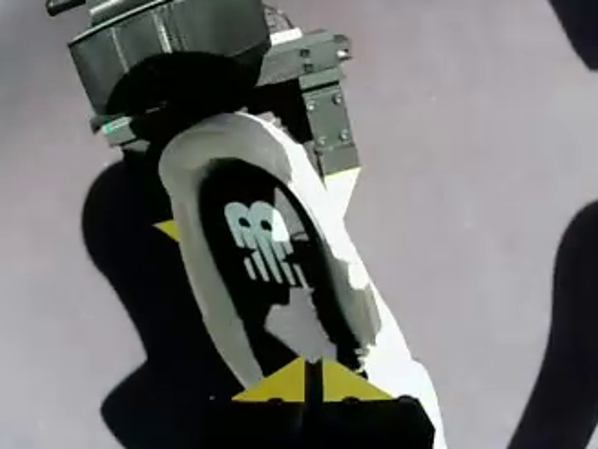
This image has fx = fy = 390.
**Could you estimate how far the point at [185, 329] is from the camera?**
26.1 centimeters

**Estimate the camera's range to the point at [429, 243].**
25.3 centimeters

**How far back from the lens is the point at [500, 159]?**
25.0 centimeters

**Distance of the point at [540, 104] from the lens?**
24.8 centimeters

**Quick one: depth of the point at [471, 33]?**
25.1 centimeters

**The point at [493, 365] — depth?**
25.0 centimeters

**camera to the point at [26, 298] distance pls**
26.7 centimeters

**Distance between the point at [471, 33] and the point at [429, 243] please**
16.6 centimeters

